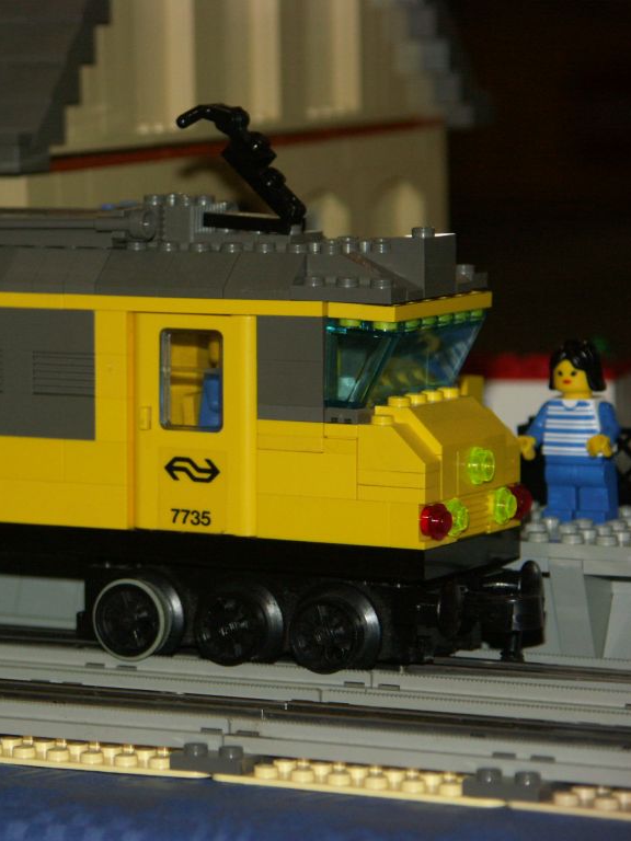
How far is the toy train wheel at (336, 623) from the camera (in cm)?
98.4
